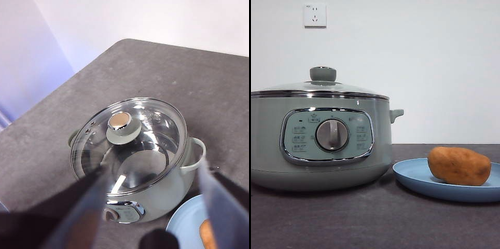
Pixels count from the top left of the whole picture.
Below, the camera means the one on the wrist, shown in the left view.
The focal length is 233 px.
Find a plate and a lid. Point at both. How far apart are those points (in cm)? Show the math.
Plate: at (185, 229), depth ≈ 45.0 cm
Lid: at (146, 140), depth ≈ 56.9 cm
Difference in the image plane ≈ 17.9 cm
Depth difference = 56.9 - 45.0 = 11.9 cm
Straight-line distance = sqrt(difference in the image plane^2 + depth difference^2) = sqrt(17.9^2 + 11.9^2) = 21.5 cm
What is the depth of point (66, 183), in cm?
59.5
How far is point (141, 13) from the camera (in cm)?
94.6
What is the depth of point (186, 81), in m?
0.766
